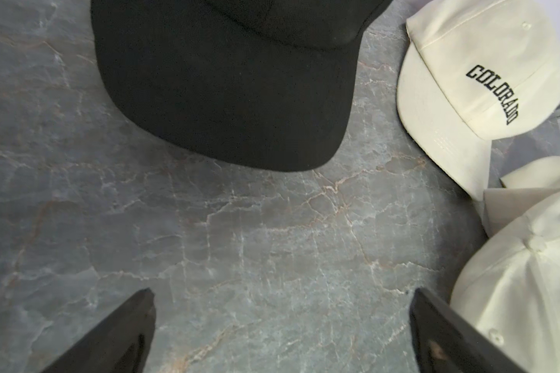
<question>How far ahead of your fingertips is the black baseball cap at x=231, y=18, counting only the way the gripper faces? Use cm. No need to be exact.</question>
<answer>13 cm along the approach axis.</answer>
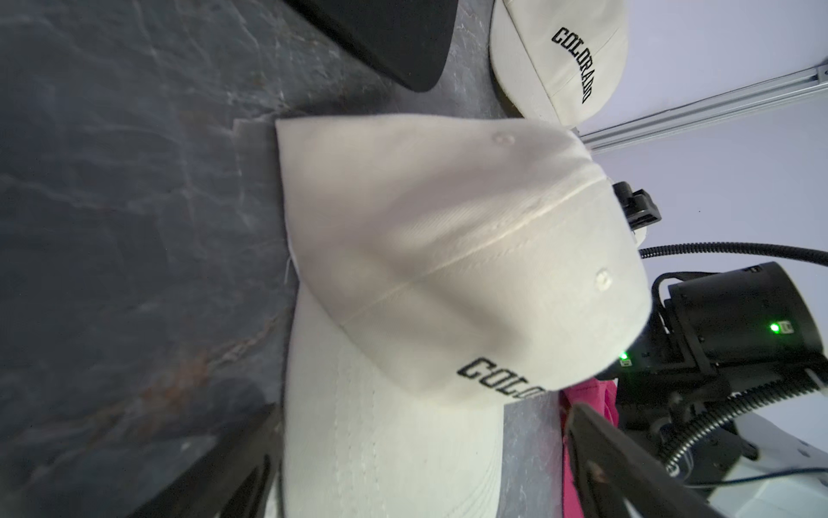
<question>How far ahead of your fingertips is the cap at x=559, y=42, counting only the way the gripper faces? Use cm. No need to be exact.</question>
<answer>27 cm along the approach axis.</answer>
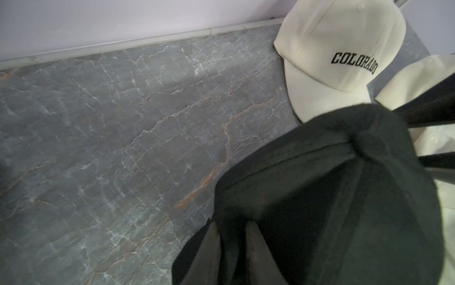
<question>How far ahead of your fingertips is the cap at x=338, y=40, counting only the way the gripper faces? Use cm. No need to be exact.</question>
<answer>19 cm along the approach axis.</answer>
